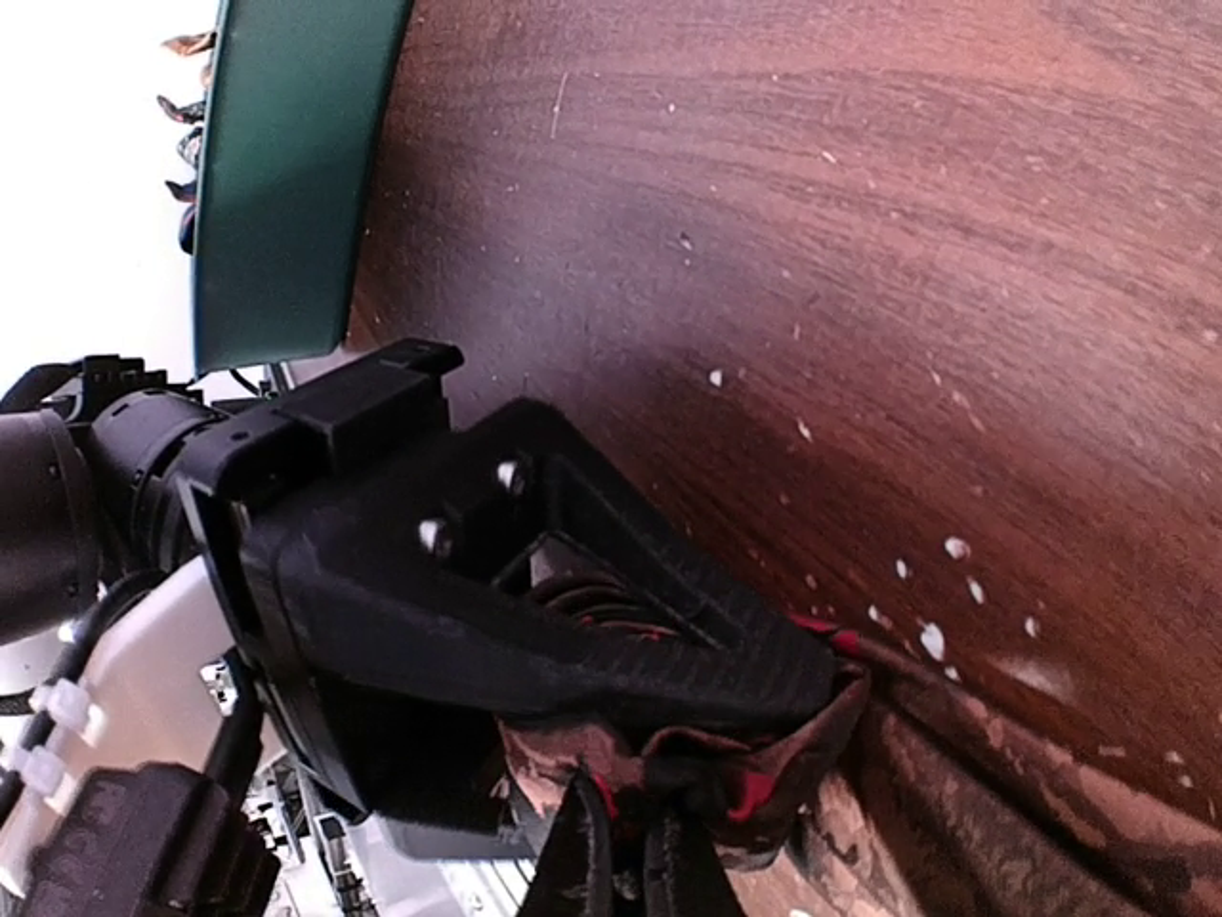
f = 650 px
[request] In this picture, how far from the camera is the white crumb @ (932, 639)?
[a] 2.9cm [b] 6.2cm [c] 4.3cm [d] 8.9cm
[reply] [d]
